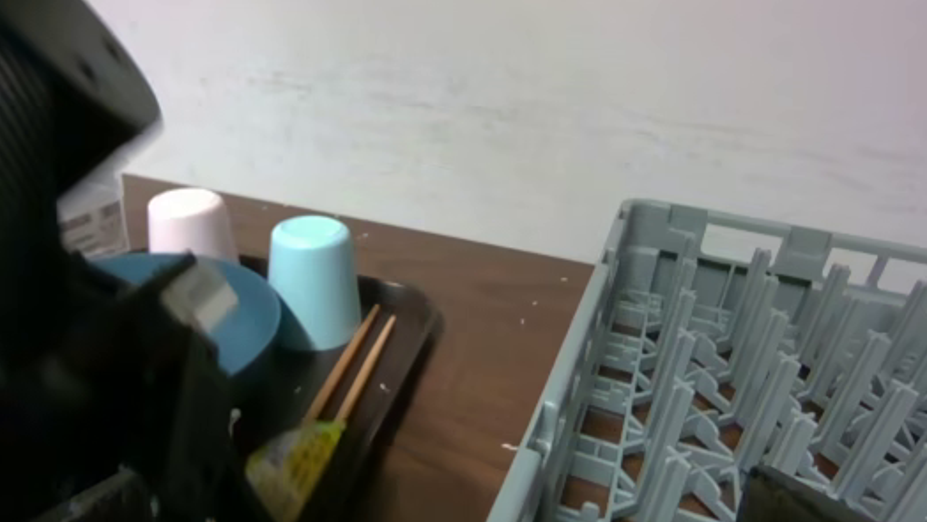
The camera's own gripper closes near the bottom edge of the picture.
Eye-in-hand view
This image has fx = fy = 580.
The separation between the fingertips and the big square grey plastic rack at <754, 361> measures three hundred thirty-five millimetres.
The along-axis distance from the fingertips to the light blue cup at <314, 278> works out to three hundred seven millimetres.
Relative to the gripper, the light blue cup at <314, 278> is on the left.
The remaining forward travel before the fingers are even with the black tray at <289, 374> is two hundred seventy-eight millimetres.
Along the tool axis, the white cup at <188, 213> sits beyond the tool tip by three hundred fifty-seven millimetres.
